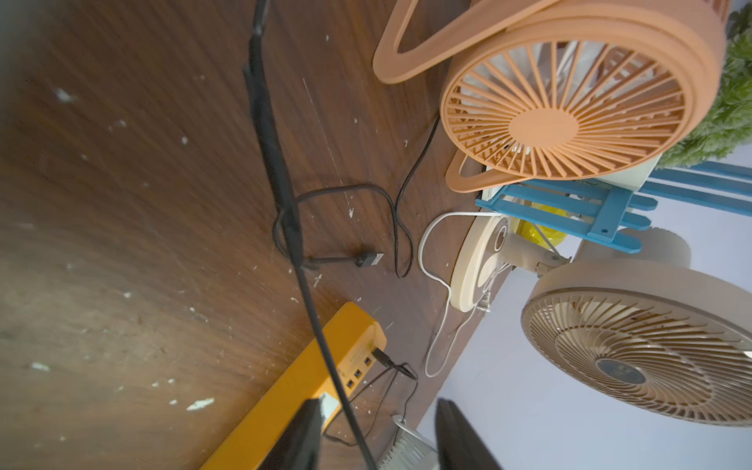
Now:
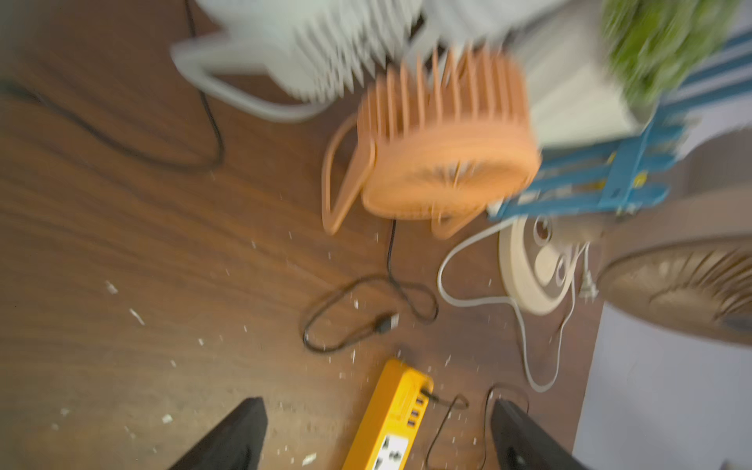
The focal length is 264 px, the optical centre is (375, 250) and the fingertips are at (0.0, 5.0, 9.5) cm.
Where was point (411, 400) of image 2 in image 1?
[362, 358]
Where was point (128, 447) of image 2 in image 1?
out of view
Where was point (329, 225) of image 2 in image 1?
[389, 72]
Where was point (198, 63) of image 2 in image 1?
out of view
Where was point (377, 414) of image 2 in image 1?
[319, 364]
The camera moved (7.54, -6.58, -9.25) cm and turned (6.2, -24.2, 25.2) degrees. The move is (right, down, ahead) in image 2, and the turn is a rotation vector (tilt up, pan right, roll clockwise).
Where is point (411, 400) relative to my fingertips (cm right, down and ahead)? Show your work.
Same point in image 1: (362, 358)
Lens distortion: small
Without the rotation = (362, 358) rotated by (-6.2, 24.2, -25.2) degrees = (543, 375)
Disparity in x = 543 - 411 = 132 px
Pixels from centre = 543 - 375 = 168 px
Depth = (focal length × move right - pixels from centre × move ahead) / disparity = (264 × 7.54 - 168 × (-9.25)) / 132 = (1990.56 - (-1554)) / 132 = 3544.56 / 132 = 26.9 cm
Right of the camera ≈ 3.7 cm
Down from the camera ≈ 14.3 cm
From the fingertips = (right, down, depth) - fingertips = (3.7, 14.3, 26.9) - (0.0, 5.0, 9.5) = (3.7, 9.3, 17.4) cm
Between the fingers? no
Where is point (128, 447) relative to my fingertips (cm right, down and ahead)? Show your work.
Same point in image 1: out of view, so can't triangulate
Estimated depth ≈ 17.4 cm
Right of the camera ≈ -16.4 cm
Down from the camera ≈ 12.2 cm
From the fingertips = (right, down, depth) - fingertips = (-16.4, 12.2, 17.4) - (0.0, 5.0, 9.5) = (-16.4, 7.2, 7.9) cm
Between the fingers? no
